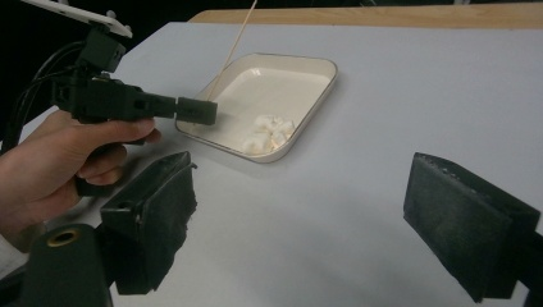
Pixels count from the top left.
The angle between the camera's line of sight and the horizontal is 46°.
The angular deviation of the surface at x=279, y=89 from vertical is 90°.
